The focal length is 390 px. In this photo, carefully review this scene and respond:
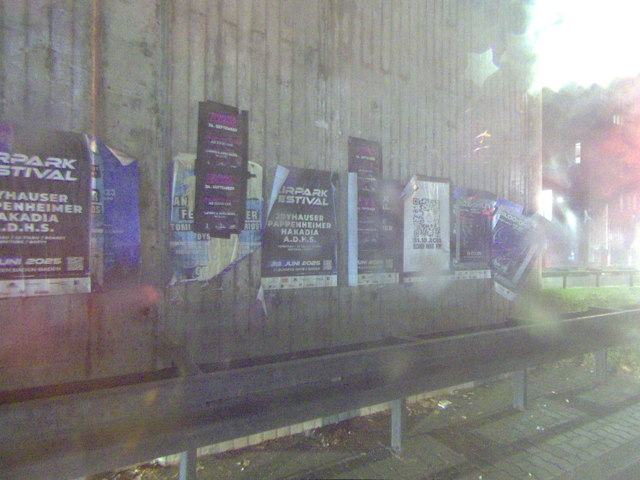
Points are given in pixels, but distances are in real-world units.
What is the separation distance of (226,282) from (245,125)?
3.31ft

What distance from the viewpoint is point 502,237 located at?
12.3 feet

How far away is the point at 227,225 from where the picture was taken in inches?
103

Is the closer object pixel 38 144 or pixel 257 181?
pixel 38 144

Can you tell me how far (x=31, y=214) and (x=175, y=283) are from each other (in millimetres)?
778

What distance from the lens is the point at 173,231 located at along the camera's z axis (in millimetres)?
2480

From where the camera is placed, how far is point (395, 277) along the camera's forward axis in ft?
10.9

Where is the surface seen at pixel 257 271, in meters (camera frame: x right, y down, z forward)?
(-0.42, 0.20, 2.70)

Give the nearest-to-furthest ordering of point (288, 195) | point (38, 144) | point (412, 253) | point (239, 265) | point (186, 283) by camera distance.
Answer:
point (38, 144)
point (186, 283)
point (239, 265)
point (288, 195)
point (412, 253)

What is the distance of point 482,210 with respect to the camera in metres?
3.77

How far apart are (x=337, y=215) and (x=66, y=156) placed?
1714 millimetres

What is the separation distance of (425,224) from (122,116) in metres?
2.39

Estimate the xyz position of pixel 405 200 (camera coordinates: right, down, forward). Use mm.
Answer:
(736, -329, 3355)

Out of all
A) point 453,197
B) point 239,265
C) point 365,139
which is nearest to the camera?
point 239,265

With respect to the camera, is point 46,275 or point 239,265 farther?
point 239,265

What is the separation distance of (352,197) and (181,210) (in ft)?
4.08

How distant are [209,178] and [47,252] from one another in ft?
3.07

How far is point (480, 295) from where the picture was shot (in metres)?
3.79

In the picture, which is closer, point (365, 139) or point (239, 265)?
point (239, 265)

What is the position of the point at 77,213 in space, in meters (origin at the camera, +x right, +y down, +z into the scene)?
(-1.31, -0.14, 2.24)

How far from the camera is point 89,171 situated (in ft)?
7.51

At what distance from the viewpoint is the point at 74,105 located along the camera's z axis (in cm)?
225

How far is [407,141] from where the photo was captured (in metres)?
3.34
